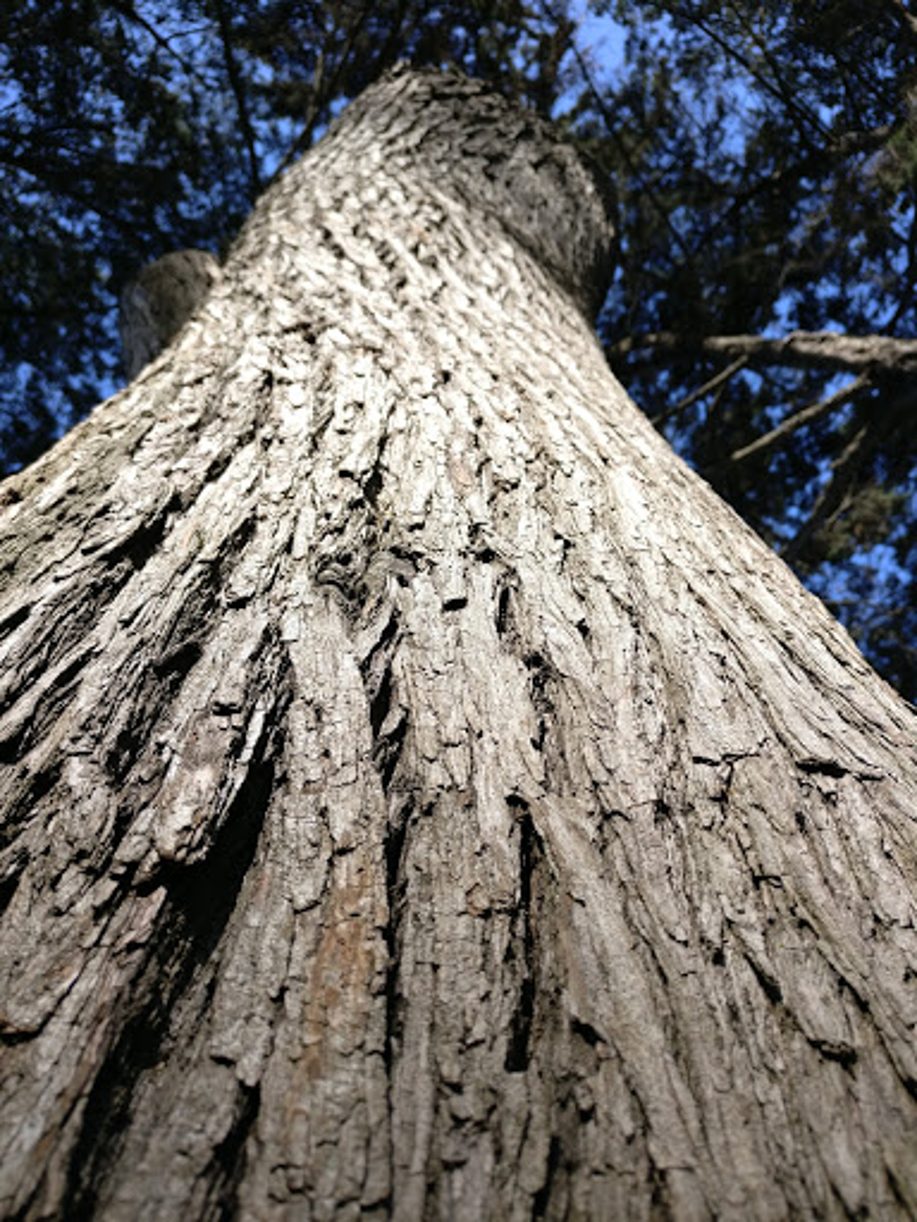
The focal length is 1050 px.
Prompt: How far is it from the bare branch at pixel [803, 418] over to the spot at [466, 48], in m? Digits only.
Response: 2.86

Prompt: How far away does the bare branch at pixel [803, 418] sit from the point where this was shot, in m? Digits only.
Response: 4.68

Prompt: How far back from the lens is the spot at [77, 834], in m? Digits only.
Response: 1.77

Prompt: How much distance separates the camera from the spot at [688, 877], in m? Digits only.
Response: 1.80

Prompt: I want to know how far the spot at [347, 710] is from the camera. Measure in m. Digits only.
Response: 1.93

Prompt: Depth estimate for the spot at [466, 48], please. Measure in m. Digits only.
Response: 5.73

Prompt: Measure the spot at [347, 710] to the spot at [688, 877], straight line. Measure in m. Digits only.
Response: 0.67

